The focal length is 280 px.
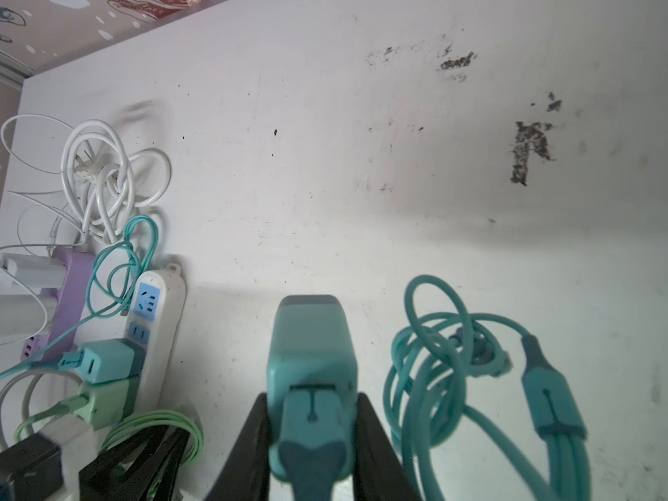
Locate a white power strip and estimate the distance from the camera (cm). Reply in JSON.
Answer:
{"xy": [163, 312], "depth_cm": 28.8}

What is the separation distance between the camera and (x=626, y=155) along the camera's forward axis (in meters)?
0.204

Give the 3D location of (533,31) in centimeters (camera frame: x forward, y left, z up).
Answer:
(23.0, -15.5, 16.1)

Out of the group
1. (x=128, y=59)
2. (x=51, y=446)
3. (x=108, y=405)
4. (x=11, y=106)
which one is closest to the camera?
(x=51, y=446)

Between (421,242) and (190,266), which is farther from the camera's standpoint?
(190,266)

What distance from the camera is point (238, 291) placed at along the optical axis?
11.44 inches

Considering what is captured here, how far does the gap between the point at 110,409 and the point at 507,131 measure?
421 millimetres

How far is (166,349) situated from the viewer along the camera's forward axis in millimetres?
301

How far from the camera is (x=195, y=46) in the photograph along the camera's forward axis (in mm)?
355

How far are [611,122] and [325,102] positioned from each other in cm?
22.1

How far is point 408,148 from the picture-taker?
9.89 inches

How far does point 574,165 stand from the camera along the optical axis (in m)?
0.212

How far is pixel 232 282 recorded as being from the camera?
294 millimetres

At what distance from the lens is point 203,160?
32.7 centimetres

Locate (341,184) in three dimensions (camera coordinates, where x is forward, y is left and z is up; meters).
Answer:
(0.267, -0.006, 0.059)

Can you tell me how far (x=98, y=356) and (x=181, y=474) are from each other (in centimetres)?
14.6

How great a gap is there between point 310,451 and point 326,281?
19.7 centimetres

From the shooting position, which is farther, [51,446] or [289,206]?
[289,206]

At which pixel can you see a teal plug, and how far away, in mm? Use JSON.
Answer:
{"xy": [312, 347], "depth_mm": 79}
